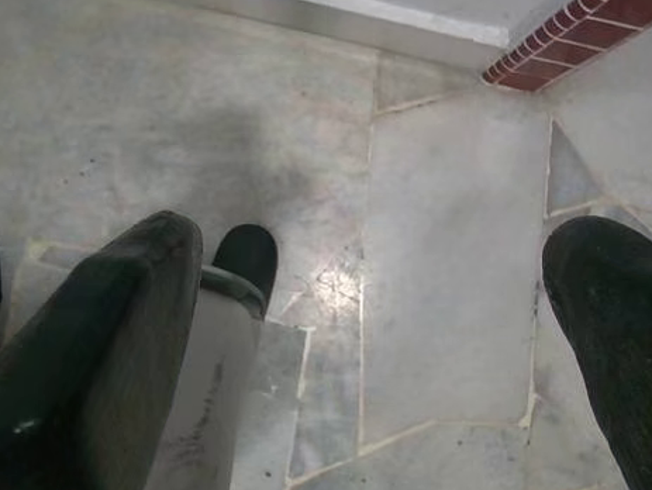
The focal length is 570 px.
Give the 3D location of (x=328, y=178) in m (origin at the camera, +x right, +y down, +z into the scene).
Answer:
(0.002, -0.077, 0.653)

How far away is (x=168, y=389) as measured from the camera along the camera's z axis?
8.7 centimetres

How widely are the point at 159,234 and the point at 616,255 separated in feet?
0.219

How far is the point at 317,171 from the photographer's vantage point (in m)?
0.652

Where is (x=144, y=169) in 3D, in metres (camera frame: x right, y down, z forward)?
(-0.205, -0.085, 0.639)

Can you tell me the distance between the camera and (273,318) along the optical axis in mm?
654

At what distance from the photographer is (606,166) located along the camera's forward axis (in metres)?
0.663

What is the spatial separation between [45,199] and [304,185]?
0.945 feet

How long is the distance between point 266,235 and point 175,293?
1.852 ft

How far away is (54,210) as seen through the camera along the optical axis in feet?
2.077

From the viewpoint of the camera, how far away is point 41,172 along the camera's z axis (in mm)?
631

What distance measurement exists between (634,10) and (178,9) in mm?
458

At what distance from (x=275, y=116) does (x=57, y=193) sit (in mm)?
258

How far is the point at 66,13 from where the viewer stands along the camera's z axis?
620 millimetres

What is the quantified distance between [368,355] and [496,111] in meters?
0.318

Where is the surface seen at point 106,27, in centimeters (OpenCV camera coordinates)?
(-24.6, -24.4, 62.4)

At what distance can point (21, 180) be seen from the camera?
630 millimetres

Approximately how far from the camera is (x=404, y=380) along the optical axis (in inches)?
26.18
